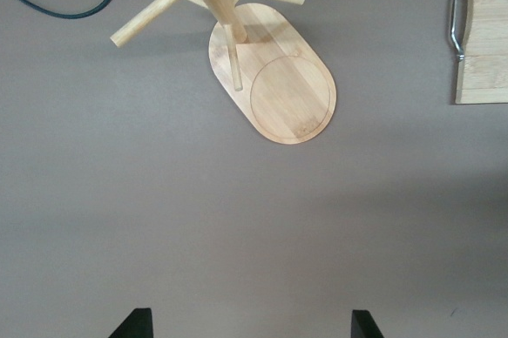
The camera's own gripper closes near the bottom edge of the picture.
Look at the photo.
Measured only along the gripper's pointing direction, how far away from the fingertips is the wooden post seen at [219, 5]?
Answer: Looks like 18 cm.
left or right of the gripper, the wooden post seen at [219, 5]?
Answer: I'd say left.
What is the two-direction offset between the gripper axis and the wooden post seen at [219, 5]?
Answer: The gripper should go 4 cm left and 24 cm up.
